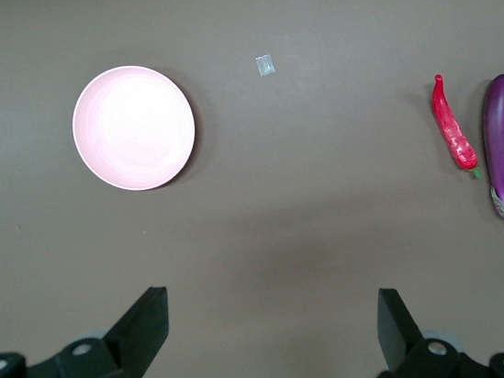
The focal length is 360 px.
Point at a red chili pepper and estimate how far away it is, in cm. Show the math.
Location: (462, 150)
Edges: (434, 88), (471, 171)
Size in the image = √((471 - 434)² + (171 - 88)²) = 91 px
Real size ≈ 14.4 cm
Distance = focal length × real size / size in the image = 360 × 14.4 / 91 = 57.0 cm
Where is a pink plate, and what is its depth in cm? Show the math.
Location: (133, 118)
Edges: (89, 83), (177, 172)
Size in the image = √((177 - 89)² + (172 - 83)²) = 125 px
Real size ≈ 19.6 cm
Distance = focal length × real size / size in the image = 360 × 19.6 / 125 = 56.4 cm
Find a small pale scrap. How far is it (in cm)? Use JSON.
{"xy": [263, 61], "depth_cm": 57.0}
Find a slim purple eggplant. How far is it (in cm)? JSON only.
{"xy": [498, 105], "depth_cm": 53.0}
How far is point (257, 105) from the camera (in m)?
0.578
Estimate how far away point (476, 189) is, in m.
0.583
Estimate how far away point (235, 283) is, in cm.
61.5
